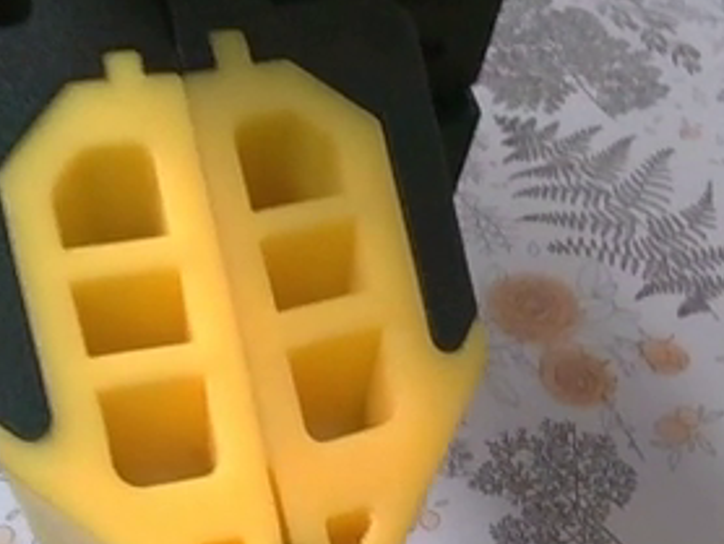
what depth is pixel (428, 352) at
about 0.109 m
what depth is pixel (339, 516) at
about 0.103 m
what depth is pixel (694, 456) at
about 0.367 m
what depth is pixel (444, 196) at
about 0.114 m
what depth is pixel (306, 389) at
about 0.111 m
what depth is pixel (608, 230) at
about 0.461 m
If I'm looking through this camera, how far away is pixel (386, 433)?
about 0.106 m
